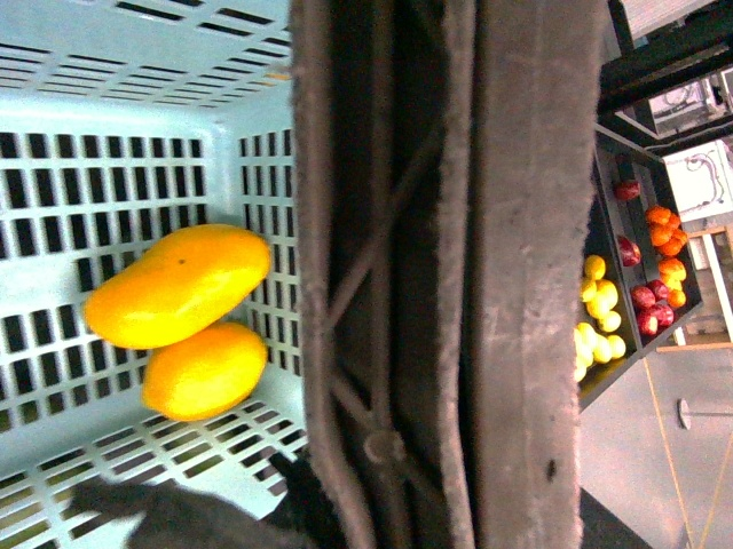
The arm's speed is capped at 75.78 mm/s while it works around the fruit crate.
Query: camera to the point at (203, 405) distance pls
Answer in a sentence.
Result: The range from the camera to the point at (203, 405) is 29.1cm.
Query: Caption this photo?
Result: Yellow mangoes in a slotted crate
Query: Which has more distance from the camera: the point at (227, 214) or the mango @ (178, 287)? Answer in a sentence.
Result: Of the mango @ (178, 287) and the point at (227, 214), the more remote from the camera is the point at (227, 214).
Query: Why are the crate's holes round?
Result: They're rectangular, not round.
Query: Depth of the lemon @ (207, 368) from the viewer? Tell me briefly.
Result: In camera coordinates, the lemon @ (207, 368) has a depth of 28.9cm.
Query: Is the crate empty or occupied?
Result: Occupied
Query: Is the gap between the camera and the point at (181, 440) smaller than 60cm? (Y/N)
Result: Y
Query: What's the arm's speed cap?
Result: The arm's speed is capped at 75.78 mm/s.
